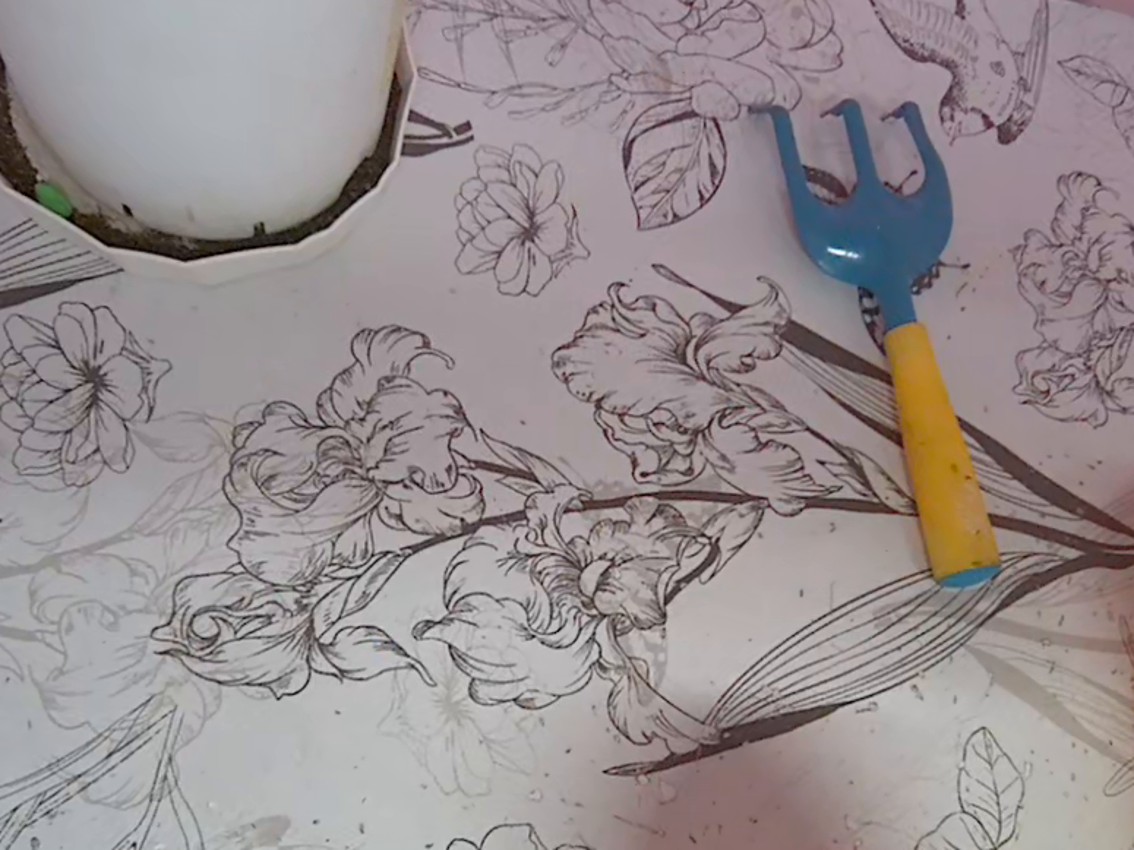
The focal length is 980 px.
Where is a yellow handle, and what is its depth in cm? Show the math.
Location: (947, 490)
Endpoints: (909, 323), (970, 584)
Size in the image = √((970 - 909)² + (584 - 323)²) = 268 px
Physical size ≈ 10.4 cm
Depth = focal length · physical size / size in the image = 980 · 10.4 / 268 = 38.0 cm
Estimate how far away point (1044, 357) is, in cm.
44.6
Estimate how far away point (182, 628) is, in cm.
32.7
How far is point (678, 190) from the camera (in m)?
0.42
